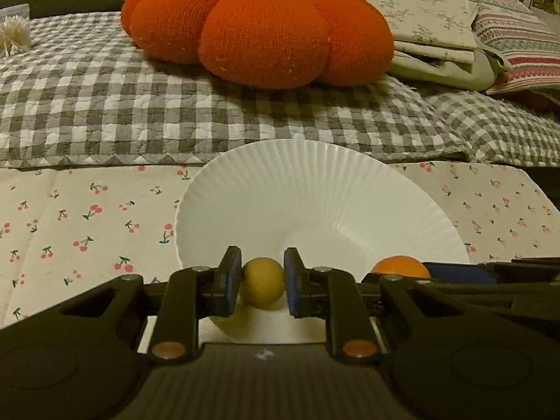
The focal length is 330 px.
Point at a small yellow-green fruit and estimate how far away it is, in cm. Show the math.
Position in the image: (262, 287)
Endpoints: (261, 257), (261, 309)
Size in pixels = 309 - 257 = 52 px
Physical size ~ 2.4 cm
Depth = focal length * physical size / size in pixels = 330 * 2.4 / 52 = 15.2 cm
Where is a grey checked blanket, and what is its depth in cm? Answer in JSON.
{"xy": [83, 98], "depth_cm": 28.4}
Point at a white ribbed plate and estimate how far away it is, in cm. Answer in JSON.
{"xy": [327, 201], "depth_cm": 27.1}
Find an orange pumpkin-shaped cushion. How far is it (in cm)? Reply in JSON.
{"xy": [259, 35], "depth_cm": 27.8}
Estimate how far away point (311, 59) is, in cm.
29.9
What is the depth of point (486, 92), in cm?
50.9
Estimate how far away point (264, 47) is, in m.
0.28
